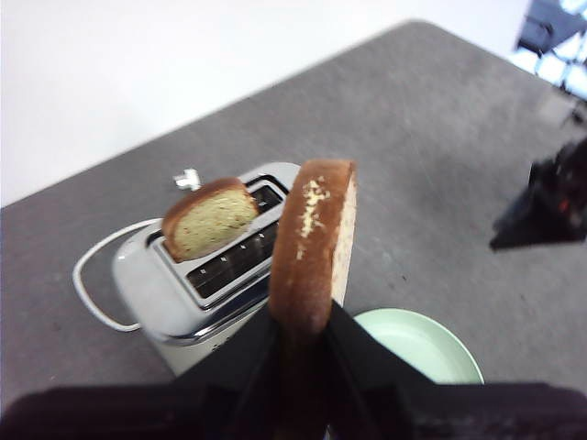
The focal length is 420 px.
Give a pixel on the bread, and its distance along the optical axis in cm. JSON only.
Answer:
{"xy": [312, 243], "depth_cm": 9.9}

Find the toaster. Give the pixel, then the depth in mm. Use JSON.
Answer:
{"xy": [174, 294], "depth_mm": 409}

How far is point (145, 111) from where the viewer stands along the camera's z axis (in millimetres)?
782

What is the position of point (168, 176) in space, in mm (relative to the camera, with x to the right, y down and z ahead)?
(-242, -81, 764)

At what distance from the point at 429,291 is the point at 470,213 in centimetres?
17.6

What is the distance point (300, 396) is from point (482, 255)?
0.610 metres

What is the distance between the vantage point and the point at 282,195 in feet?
1.577

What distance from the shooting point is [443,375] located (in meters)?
0.518

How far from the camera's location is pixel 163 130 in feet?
2.733

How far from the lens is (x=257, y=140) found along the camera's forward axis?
2.695 ft

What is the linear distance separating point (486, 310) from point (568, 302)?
119 millimetres

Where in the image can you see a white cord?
(77, 278)

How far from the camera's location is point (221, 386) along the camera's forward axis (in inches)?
2.91

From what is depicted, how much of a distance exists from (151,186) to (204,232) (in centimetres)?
35.2

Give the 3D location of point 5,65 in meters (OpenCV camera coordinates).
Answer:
(-0.418, -0.220, 0.590)

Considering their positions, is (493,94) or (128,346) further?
(493,94)

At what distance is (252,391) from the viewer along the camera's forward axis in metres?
0.083

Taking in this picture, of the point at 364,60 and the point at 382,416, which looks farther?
the point at 364,60

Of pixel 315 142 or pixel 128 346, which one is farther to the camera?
pixel 315 142

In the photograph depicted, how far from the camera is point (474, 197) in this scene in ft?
2.365
